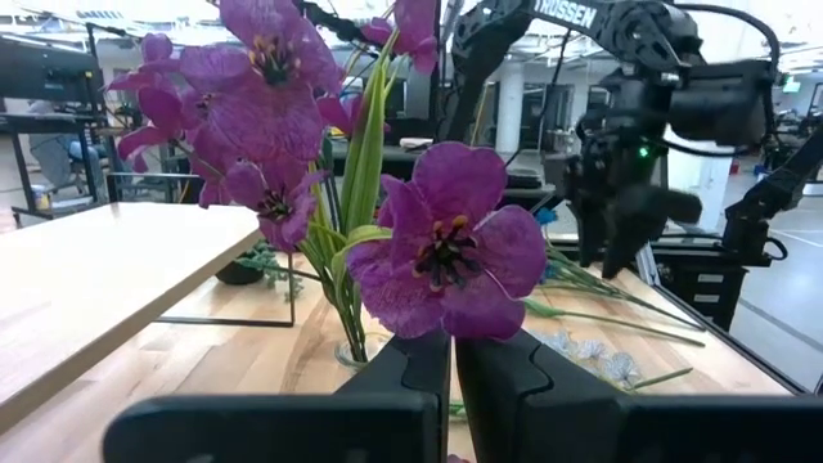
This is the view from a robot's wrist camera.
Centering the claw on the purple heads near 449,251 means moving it 0.004 m left and 0.025 m up.
